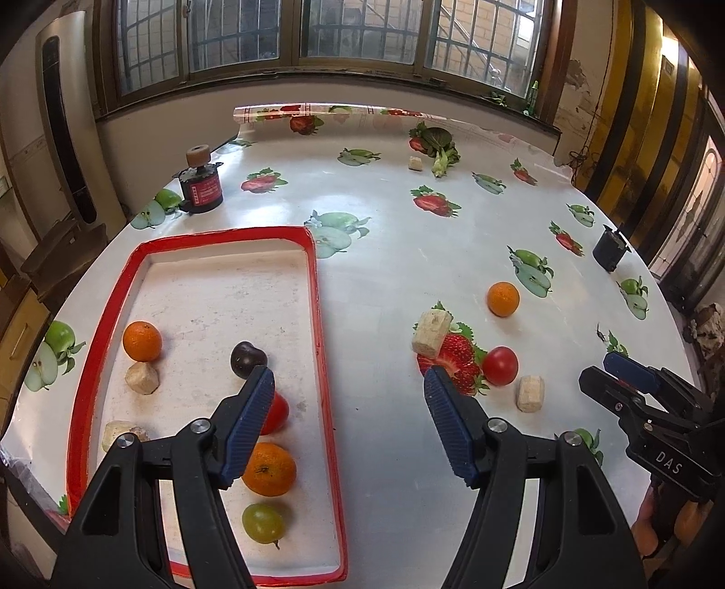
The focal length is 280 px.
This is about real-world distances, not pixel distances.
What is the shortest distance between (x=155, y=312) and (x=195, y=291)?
4.9 cm

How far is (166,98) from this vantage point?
1.009m

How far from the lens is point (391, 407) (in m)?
0.194

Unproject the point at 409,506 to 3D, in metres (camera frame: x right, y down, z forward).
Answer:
(0.041, 0.140, 0.145)

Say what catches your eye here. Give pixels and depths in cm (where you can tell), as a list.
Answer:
- red tray (319, 362): 19.3 cm
- dark plum (247, 358): 18.6 cm
- red tomato (277, 410)
- green grape (263, 523): 11.5 cm

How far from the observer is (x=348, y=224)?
33.4 centimetres

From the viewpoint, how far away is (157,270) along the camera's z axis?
264mm

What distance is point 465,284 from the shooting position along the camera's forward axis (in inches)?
11.10

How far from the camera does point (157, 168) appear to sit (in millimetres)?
1345

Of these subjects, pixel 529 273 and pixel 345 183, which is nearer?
pixel 529 273

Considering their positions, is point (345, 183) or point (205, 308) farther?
point (345, 183)

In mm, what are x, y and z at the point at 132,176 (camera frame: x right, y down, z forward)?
(-1489, -836, 1367)

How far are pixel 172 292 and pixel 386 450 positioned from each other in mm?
245

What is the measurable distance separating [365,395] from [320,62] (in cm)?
147.0

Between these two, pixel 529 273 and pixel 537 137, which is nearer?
pixel 529 273

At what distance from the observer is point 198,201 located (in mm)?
330

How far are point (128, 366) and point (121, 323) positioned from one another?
51 millimetres

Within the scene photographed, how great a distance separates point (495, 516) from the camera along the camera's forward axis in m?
0.041
